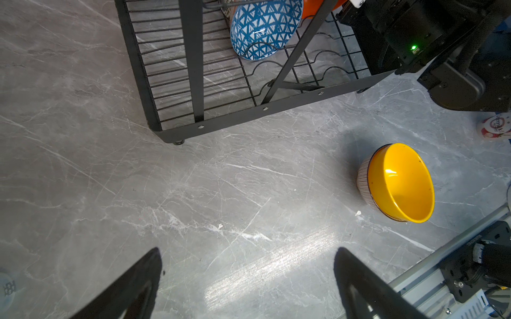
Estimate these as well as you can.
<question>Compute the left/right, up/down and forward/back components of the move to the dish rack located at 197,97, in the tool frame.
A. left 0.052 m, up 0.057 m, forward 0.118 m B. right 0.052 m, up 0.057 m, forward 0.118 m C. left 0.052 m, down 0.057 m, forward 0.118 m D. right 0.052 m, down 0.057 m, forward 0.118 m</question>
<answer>A</answer>
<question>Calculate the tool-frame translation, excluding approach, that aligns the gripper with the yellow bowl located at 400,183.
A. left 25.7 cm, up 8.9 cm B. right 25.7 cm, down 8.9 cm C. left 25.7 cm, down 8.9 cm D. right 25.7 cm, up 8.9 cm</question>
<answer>B</answer>
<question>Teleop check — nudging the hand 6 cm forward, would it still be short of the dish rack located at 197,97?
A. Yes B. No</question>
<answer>A</answer>
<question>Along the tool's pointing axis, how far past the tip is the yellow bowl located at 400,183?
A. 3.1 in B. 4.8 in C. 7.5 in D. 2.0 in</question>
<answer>C</answer>
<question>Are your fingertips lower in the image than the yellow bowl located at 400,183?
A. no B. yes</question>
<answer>B</answer>
